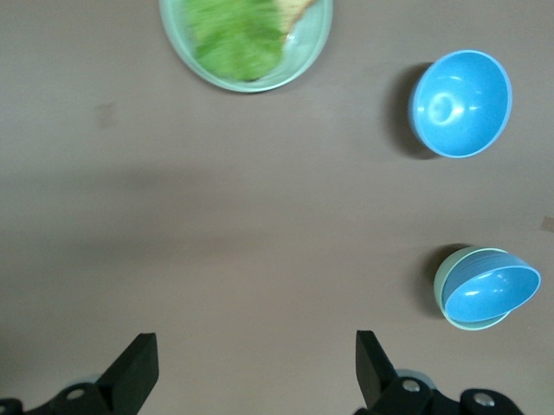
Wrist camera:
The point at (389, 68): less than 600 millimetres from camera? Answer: yes
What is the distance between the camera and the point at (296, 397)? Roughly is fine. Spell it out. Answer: five hundred sixty-five millimetres
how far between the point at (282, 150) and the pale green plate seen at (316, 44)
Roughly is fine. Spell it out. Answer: one hundred forty-one millimetres
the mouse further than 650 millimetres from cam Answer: mouse not visible
